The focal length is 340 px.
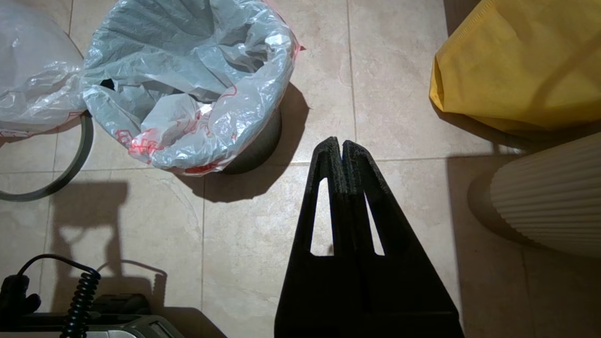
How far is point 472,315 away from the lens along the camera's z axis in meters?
0.617

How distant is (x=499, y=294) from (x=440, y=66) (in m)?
0.453

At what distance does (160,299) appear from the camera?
0.647 meters

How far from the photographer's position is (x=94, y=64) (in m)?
0.446

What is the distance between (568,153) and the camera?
419mm

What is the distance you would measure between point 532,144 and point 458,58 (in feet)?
0.851

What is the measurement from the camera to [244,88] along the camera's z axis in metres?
0.428

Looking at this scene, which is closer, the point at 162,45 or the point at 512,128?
the point at 162,45

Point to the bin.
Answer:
[255,143]

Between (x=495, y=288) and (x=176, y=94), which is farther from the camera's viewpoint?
(x=495, y=288)

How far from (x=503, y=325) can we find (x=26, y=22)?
3.540 feet

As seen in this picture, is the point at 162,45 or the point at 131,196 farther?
the point at 131,196

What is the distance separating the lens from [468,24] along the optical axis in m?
0.550

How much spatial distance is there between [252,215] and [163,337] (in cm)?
27.9

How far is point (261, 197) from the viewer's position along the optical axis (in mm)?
670

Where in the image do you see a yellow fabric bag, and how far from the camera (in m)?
[534, 51], 0.455 m

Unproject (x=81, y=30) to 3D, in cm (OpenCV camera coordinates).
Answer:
(-46.9, -29.7, 72.6)

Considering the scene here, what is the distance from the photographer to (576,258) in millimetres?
624

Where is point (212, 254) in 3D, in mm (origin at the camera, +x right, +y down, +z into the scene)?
(-170, 164, 656)
